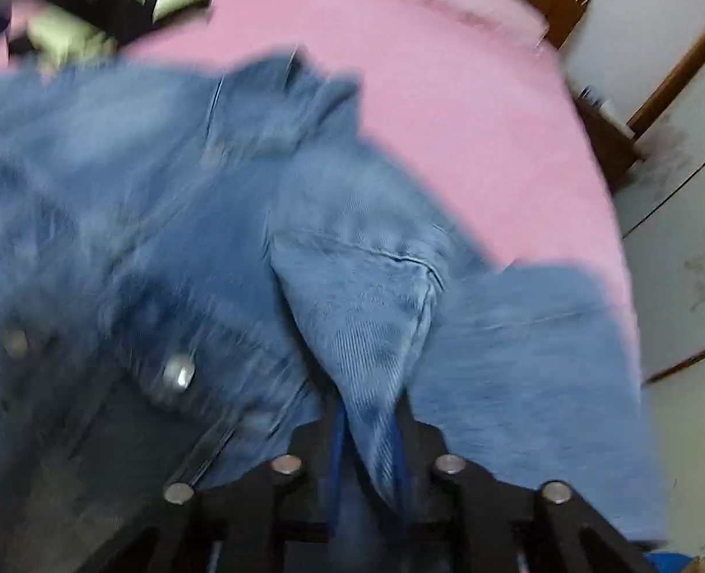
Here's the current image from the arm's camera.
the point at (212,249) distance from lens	8.4 inches
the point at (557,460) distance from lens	7.4 inches
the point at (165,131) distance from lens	10.2 inches
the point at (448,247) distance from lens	10.3 inches
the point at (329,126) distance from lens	12.3 inches
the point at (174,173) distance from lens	9.4 inches
